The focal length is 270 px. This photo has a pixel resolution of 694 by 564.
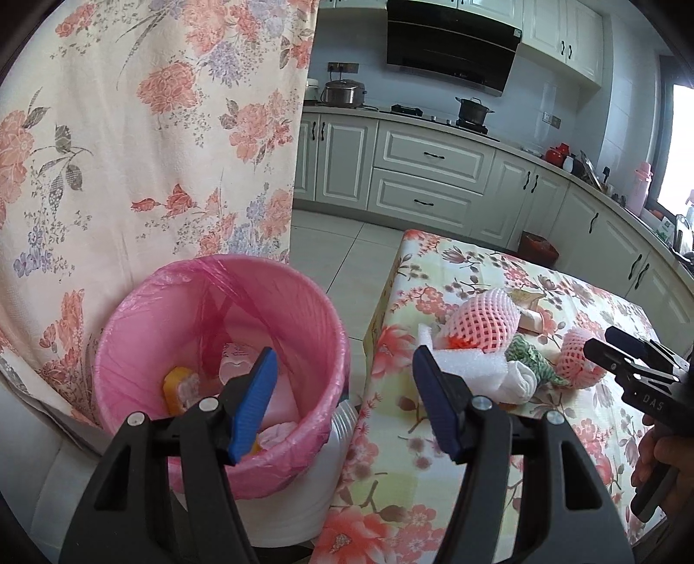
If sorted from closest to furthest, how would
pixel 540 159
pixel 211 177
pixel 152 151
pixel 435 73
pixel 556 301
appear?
pixel 152 151
pixel 211 177
pixel 556 301
pixel 540 159
pixel 435 73

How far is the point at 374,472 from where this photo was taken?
0.635 feet

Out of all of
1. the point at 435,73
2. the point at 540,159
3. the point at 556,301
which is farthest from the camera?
the point at 435,73

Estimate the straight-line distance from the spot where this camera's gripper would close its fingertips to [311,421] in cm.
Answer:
6.1

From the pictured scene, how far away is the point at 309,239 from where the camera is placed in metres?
1.66

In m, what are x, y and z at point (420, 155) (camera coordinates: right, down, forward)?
(0.465, -0.802, 1.474)

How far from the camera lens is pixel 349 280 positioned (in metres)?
1.38

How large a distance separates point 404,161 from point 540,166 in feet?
2.98

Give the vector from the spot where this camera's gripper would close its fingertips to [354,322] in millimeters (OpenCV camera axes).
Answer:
(39, 127, 1035)

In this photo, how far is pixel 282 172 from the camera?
21.69 inches

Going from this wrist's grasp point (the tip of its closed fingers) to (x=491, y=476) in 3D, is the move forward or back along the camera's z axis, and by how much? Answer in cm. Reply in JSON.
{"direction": "back", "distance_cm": 8.6}

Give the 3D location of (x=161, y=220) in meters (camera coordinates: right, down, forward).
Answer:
(-0.241, -0.086, 0.284)

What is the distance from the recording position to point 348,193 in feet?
5.81

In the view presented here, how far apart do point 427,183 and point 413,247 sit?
1.30 meters

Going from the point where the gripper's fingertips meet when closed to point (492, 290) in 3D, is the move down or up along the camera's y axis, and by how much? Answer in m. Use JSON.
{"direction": "up", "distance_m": 0.028}

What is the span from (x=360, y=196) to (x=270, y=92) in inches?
55.17

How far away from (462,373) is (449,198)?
1.61 metres

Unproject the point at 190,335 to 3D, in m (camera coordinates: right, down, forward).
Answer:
(-0.205, 0.066, 0.308)

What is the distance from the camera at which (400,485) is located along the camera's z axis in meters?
0.18

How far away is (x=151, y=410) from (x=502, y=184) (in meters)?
1.87

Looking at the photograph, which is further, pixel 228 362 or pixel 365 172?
pixel 365 172

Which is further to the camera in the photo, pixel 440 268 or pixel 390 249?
pixel 390 249

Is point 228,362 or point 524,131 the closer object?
point 228,362

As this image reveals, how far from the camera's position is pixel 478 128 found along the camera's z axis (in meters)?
1.40

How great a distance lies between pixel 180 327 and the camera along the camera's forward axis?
288 mm

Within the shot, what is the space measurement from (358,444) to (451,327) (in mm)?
159

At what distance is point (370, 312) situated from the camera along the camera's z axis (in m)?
1.22
